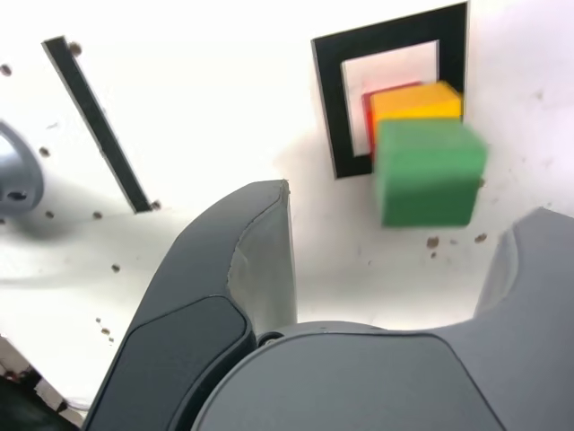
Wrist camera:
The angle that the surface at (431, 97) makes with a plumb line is 1°.
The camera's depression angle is 56°.
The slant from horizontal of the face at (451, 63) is 0°.
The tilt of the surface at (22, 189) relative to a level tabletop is 31°.
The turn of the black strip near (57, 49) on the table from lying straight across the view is 76°.
